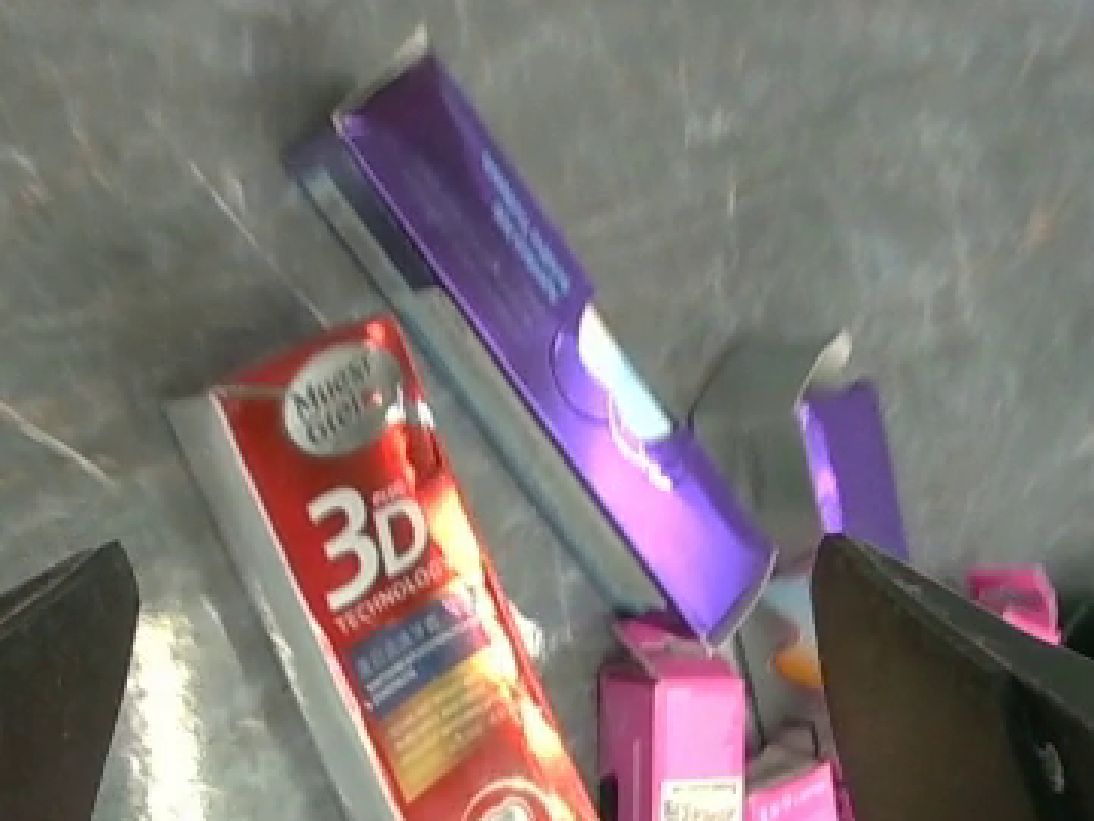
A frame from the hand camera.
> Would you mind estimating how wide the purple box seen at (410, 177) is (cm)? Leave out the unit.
5
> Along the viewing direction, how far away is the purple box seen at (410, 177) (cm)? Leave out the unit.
31
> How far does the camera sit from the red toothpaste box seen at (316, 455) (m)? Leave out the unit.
0.30
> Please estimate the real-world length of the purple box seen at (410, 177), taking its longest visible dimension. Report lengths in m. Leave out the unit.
0.19
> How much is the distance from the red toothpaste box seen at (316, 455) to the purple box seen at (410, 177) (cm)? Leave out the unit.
8
